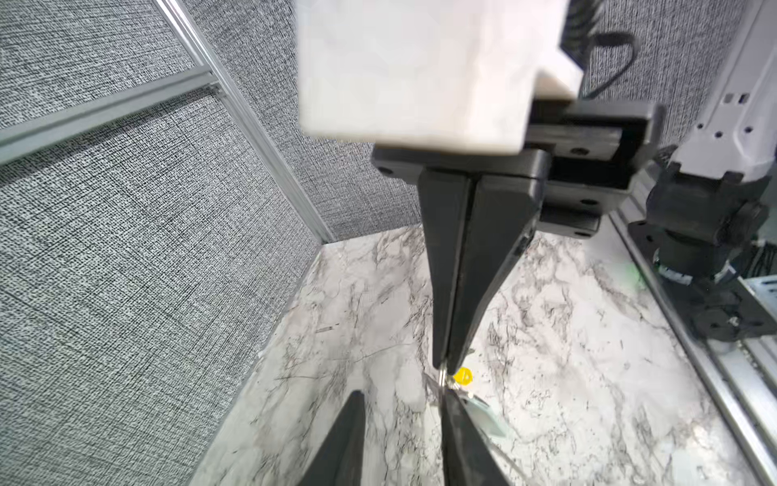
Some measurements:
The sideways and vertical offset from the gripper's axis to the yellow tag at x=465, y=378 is 97 mm right and 242 mm down.
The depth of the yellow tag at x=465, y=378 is 390 mm.
